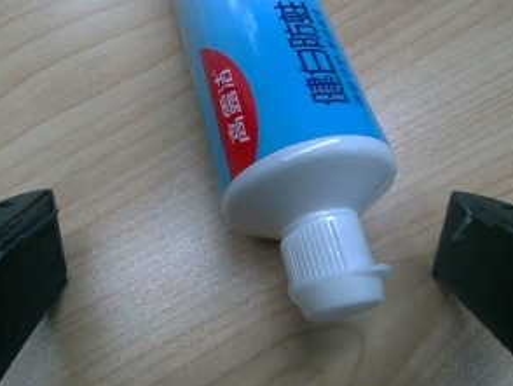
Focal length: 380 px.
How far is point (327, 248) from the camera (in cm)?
7.0
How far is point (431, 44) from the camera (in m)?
0.127
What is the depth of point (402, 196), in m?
0.105
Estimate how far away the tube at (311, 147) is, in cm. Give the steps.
Physical size ≈ 3.3 cm
Edges: (217, 169), (381, 131)
Size in the image = √((381 − 217)² + (169 − 131)²) = 168 px
Distance = focal length × physical size ÷ size in the image = 380 × 3.3 ÷ 168 = 7.5 cm
